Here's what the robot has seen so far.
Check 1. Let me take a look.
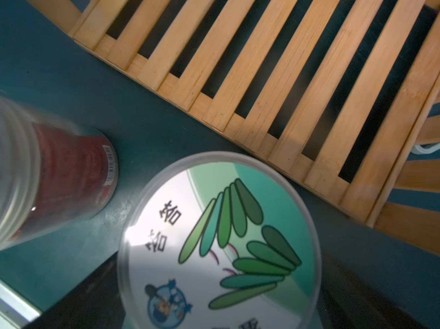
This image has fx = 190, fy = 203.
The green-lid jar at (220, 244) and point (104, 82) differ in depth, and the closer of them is the green-lid jar at (220, 244).
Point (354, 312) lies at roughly 7 centimeters from the camera.
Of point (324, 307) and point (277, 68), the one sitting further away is point (277, 68).
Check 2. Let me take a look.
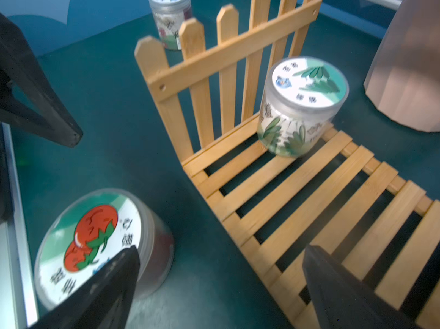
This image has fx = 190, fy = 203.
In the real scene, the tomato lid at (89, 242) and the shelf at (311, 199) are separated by 23 centimeters, point to point.
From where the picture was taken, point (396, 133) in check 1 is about 15 centimeters away.
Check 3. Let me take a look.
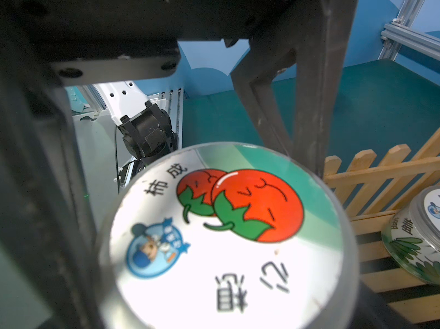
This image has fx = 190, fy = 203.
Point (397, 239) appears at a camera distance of 25 centimeters.
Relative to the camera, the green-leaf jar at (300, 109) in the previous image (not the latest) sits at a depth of 19 centimeters.
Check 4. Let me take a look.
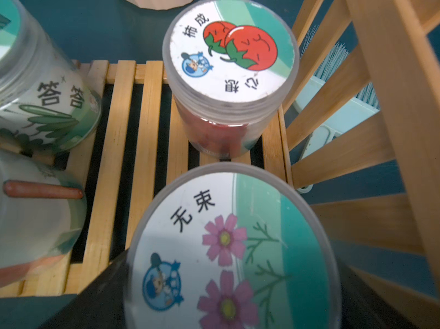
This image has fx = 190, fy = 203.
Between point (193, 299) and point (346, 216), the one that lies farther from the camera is point (346, 216).
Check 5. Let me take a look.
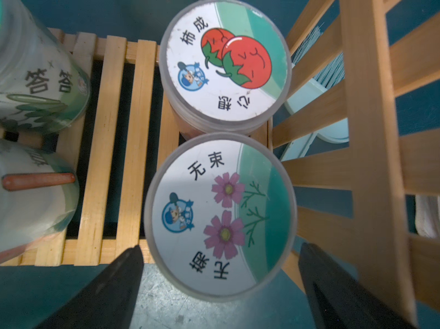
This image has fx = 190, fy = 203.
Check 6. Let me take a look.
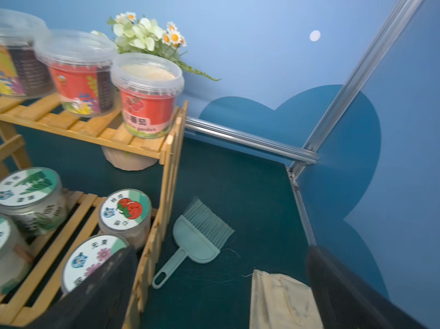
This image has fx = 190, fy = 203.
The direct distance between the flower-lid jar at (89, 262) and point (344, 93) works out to 68 centimeters.
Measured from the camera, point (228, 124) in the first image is 15 centimeters away.
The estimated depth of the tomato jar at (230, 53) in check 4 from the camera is 11 centimeters.
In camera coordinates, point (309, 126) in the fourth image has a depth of 15 centimeters.
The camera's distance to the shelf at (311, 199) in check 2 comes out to 23 centimeters.
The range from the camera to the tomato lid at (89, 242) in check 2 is 14 centimeters.
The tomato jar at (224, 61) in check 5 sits 11 centimeters from the camera.
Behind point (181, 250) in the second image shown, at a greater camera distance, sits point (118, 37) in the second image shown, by 23 centimeters.
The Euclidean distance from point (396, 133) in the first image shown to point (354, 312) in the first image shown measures 14 centimeters.
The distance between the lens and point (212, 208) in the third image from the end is 8 centimeters.
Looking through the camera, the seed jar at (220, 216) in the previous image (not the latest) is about 10 centimeters away.
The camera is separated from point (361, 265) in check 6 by 40 centimeters.
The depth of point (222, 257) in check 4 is 7 centimeters.
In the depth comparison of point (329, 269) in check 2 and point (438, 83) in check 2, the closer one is point (329, 269) in check 2.
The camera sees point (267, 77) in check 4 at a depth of 11 centimeters.
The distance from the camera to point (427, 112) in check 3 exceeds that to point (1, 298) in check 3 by 14 centimeters.
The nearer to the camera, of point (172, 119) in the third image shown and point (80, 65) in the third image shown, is point (80, 65) in the third image shown.
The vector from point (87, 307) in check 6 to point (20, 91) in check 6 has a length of 25 centimeters.
